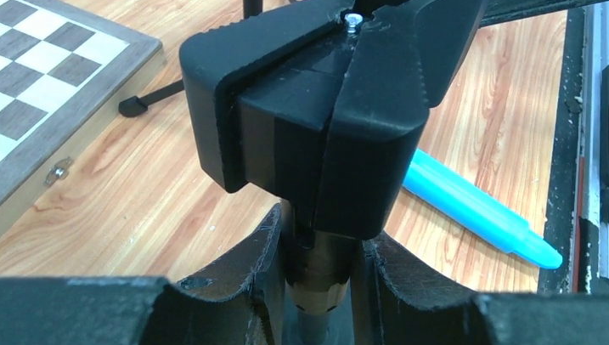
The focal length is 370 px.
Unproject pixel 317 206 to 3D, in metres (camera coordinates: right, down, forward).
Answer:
(0.002, 0.006, 0.068)

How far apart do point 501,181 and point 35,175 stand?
1.264ft

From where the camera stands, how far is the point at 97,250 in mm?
266

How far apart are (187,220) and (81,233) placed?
73 mm

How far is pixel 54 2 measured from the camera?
1.173 feet

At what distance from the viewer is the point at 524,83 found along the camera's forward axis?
0.417 m

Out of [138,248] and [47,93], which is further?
[47,93]

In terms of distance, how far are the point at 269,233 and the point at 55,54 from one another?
1.051ft

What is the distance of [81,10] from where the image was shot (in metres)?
0.357

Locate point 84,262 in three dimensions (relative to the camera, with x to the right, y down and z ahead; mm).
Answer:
(-152, 62, 261)

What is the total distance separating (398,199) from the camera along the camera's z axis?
31.4 cm

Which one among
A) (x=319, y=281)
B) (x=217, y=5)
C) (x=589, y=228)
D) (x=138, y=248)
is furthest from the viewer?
(x=217, y=5)

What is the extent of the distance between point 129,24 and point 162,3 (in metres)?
0.048

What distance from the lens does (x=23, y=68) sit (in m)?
0.312

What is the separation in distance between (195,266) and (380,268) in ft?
0.698

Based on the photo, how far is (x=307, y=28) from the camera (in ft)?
0.226

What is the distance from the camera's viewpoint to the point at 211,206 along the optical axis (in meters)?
0.292

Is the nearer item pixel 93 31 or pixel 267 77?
pixel 267 77

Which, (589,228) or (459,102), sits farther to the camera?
(459,102)

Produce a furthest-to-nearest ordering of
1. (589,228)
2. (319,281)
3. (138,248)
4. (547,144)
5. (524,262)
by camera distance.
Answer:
(547,144), (589,228), (524,262), (138,248), (319,281)

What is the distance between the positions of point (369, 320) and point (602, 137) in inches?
17.25

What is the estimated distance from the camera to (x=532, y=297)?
3.3 cm

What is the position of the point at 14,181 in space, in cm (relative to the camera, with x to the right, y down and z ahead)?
(-19.8, 0.6, 26.1)
